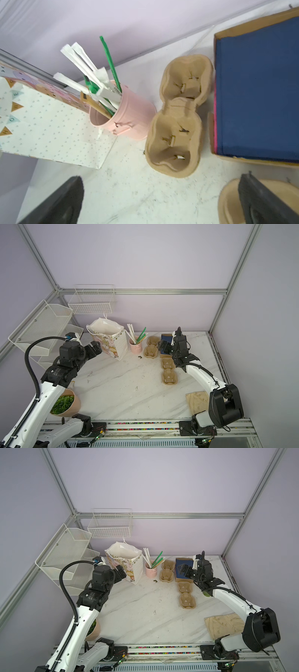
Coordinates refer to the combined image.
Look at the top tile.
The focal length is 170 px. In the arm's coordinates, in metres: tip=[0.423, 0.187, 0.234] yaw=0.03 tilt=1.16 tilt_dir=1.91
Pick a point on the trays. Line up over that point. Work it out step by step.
Trays: at (181, 109)
Where the gripper would land: (242, 197)
Gap right in the image ≈ -0.055 m
Gap up in the image ≈ 0.124 m
Image right, in the arm's axes = (cos(yaw), sin(yaw)) = (cos(0.03), sin(0.03)) = (1.000, 0.030)
Image up, in the arm's axes = (-sin(yaw), cos(yaw)) = (-0.030, 1.000)
Move = gap right × image right + gap up × image up = -0.055 × (1.000, 0.030) + 0.124 × (-0.030, 1.000) = (-0.059, 0.122) m
Target = tip + move = (0.423, 0.187) + (-0.059, 0.122) = (0.364, 0.309) m
Distance to move = √((-0.059)² + 0.122²) = 0.136 m
Lined up already (within 0.02 m)? 0.136 ≥ 0.02, so no
